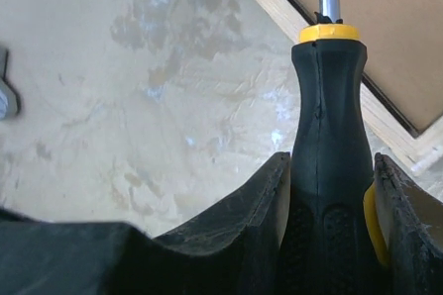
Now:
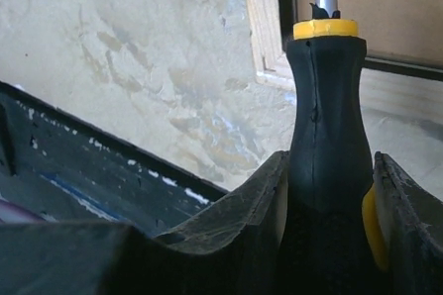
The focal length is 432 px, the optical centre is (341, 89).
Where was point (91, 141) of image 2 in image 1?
hidden
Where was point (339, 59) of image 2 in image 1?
moved
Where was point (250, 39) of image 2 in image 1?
[230, 170]
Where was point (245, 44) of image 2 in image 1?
[226, 173]
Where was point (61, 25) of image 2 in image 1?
[98, 171]
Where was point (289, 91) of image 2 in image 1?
hidden
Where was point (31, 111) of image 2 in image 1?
hidden
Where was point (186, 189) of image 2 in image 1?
hidden
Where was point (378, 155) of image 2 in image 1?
on the gripper
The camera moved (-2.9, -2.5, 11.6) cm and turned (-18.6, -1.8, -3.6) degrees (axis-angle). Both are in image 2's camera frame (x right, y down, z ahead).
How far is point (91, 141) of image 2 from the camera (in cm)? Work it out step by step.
In image 1: hidden, so can't triangulate
Depth by eye ≈ 29.6 cm
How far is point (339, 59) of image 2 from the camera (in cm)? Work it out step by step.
In image 1: it moved, so can't triangulate
Depth by eye ≈ 11.2 cm
